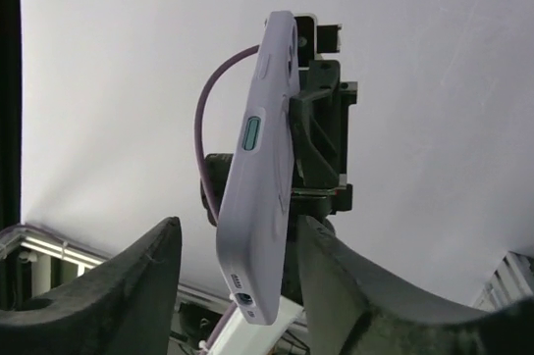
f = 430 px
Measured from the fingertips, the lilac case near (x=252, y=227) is 0.5 cm away.
